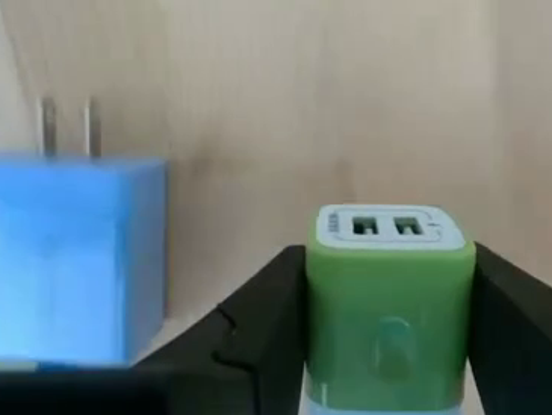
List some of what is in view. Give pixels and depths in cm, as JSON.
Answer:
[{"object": "small green charger cube", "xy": [387, 311], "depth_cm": 8.6}]

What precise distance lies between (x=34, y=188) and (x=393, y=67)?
0.347ft

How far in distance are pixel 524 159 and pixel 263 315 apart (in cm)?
10.9

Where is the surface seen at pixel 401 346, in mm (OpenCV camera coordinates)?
(23, 25, 87)

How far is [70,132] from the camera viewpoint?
16.2cm

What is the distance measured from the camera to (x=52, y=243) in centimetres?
14.1

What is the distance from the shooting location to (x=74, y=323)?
0.145 meters

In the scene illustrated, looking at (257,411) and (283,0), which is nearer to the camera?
(257,411)

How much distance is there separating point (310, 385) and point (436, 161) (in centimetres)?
8.4

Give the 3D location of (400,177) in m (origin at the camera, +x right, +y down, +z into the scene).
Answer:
(0.039, -0.009, 0.149)

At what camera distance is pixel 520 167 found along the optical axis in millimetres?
143

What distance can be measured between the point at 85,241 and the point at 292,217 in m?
0.059

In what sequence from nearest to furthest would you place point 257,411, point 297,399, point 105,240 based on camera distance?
1. point 257,411
2. point 297,399
3. point 105,240

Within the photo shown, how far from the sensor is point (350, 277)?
8.6cm

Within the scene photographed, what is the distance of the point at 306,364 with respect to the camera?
94 mm

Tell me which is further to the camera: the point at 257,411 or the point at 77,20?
the point at 77,20

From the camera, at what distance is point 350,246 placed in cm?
8.7

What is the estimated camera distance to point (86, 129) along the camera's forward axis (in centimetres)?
16.1
